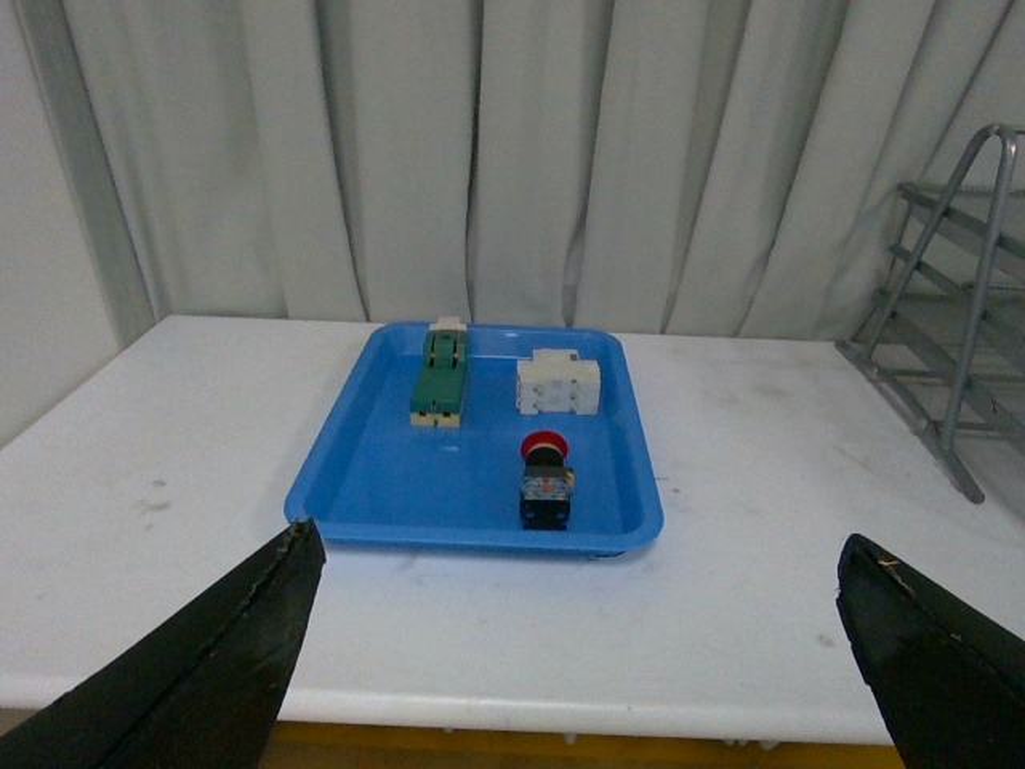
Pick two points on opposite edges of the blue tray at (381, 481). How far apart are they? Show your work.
Physical size ≈ 25.9 cm
Edges: (322, 430), (644, 445)
Apparent size = √((644 - 322)² + (445 - 430)²) = 322 px
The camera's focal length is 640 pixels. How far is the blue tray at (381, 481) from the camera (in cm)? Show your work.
Depth = focal length × physical size / apparent size = 640 × 25.9 / 322 = 51.5 cm
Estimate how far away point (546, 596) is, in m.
0.419
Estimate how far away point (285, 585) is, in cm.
8.7
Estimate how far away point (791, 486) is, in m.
0.525
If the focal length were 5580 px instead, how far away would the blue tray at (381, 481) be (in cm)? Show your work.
Depth = focal length × physical size / apparent size = 5580 × 25.9 / 322 = 448.8 cm
